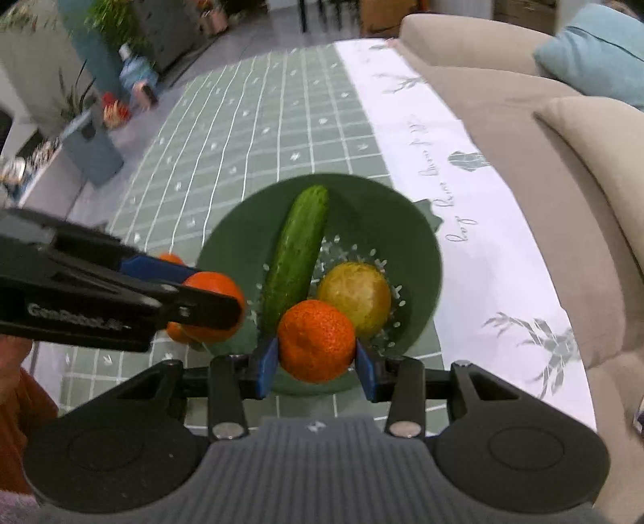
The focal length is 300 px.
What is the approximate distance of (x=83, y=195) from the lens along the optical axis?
1326mm

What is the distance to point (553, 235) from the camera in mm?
281

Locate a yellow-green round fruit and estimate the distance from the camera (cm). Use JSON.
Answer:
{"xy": [356, 296], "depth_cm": 22.4}

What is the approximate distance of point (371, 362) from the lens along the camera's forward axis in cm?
10.4

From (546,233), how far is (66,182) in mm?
2079

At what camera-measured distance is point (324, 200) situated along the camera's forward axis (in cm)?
26.1

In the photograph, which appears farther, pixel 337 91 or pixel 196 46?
pixel 196 46

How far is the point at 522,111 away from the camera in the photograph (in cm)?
40.8

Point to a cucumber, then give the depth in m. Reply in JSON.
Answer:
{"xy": [297, 249], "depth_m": 0.253}

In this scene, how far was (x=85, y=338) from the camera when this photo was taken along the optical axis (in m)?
0.074

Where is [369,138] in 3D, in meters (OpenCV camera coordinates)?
(0.077, -0.199, 0.416)

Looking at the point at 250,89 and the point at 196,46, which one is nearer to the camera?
the point at 250,89

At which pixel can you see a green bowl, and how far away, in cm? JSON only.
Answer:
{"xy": [402, 225], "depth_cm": 24.9}

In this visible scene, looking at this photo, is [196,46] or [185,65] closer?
[185,65]

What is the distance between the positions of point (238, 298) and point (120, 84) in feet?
9.441

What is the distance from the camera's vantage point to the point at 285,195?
279 millimetres

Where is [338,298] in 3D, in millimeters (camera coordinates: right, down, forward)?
(15, 20, 227)

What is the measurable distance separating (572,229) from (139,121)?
240.8cm

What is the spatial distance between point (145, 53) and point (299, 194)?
2.928 m

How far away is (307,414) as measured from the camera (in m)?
0.236
